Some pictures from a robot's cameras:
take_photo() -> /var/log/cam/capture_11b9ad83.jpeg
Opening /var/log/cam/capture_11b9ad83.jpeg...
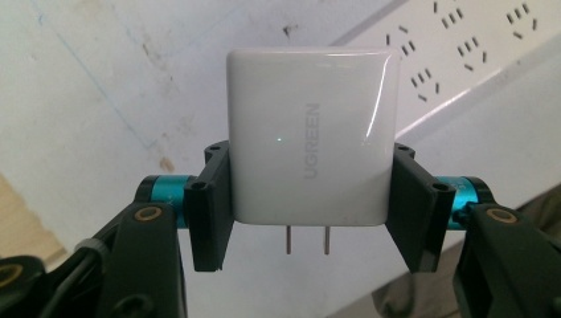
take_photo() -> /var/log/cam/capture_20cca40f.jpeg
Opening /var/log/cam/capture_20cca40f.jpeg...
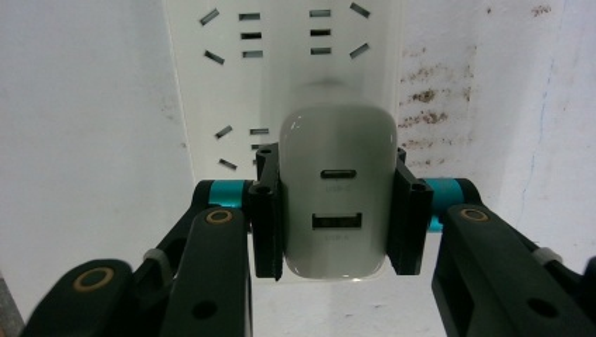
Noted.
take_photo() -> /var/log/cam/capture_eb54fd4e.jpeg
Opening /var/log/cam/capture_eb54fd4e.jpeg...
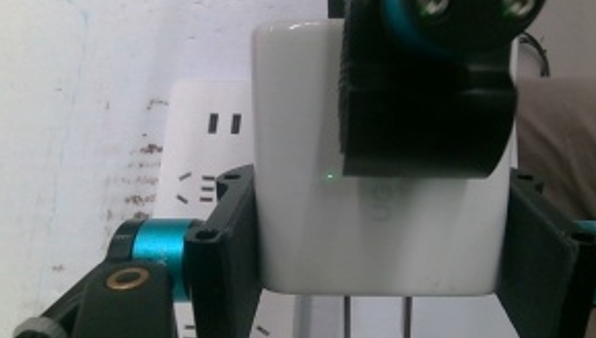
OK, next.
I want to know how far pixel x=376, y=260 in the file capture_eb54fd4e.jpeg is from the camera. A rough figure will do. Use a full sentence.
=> From the lens, pixel x=376, y=260 in the file capture_eb54fd4e.jpeg is about 87 mm away.
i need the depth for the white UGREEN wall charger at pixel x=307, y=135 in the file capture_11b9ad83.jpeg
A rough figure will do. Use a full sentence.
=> Relative to the camera, the white UGREEN wall charger at pixel x=307, y=135 in the file capture_11b9ad83.jpeg sits at a depth of 86 mm.
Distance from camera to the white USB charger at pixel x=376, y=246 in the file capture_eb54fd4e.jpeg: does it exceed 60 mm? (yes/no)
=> Yes
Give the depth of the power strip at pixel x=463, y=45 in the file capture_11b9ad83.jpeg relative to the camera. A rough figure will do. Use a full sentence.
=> The power strip at pixel x=463, y=45 in the file capture_11b9ad83.jpeg sits 221 mm from the camera.
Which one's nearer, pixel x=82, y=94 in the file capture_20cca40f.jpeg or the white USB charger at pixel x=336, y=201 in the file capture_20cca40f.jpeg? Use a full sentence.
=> Between pixel x=82, y=94 in the file capture_20cca40f.jpeg and the white USB charger at pixel x=336, y=201 in the file capture_20cca40f.jpeg, the one more in the foreground is the white USB charger at pixel x=336, y=201 in the file capture_20cca40f.jpeg.
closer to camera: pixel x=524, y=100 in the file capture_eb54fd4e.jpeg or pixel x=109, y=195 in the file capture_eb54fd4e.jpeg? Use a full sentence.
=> For pixel x=524, y=100 in the file capture_eb54fd4e.jpeg versus pixel x=109, y=195 in the file capture_eb54fd4e.jpeg, closer to the camera is pixel x=109, y=195 in the file capture_eb54fd4e.jpeg.
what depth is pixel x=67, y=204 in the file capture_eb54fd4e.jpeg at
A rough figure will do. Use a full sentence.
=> Pixel x=67, y=204 in the file capture_eb54fd4e.jpeg sits 303 mm from the camera.
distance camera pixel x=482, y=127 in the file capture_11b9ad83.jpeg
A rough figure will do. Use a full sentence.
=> The depth at pixel x=482, y=127 in the file capture_11b9ad83.jpeg is 260 mm.
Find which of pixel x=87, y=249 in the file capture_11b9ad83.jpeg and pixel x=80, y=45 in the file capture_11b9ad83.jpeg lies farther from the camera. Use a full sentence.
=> Between pixel x=87, y=249 in the file capture_11b9ad83.jpeg and pixel x=80, y=45 in the file capture_11b9ad83.jpeg, the greater distance from the camera belongs to pixel x=80, y=45 in the file capture_11b9ad83.jpeg.
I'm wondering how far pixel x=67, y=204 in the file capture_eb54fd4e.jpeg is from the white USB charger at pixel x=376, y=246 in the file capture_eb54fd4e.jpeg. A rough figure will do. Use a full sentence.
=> As the crow flies, the white USB charger at pixel x=376, y=246 in the file capture_eb54fd4e.jpeg to pixel x=67, y=204 in the file capture_eb54fd4e.jpeg is 273 mm.
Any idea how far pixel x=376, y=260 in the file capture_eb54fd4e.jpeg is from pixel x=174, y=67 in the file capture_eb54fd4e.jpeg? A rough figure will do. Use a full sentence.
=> From pixel x=376, y=260 in the file capture_eb54fd4e.jpeg to pixel x=174, y=67 in the file capture_eb54fd4e.jpeg it is 271 mm.
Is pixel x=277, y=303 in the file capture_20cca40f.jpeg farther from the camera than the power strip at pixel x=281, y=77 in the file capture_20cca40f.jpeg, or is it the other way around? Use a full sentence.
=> Checking pixel x=277, y=303 in the file capture_20cca40f.jpeg against the power strip at pixel x=281, y=77 in the file capture_20cca40f.jpeg, the farther from the camera turns out to be pixel x=277, y=303 in the file capture_20cca40f.jpeg.
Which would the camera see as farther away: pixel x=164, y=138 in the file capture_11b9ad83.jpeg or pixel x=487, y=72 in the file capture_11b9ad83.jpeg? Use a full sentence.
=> Of pixel x=164, y=138 in the file capture_11b9ad83.jpeg and pixel x=487, y=72 in the file capture_11b9ad83.jpeg, the more remote from the camera is pixel x=164, y=138 in the file capture_11b9ad83.jpeg.
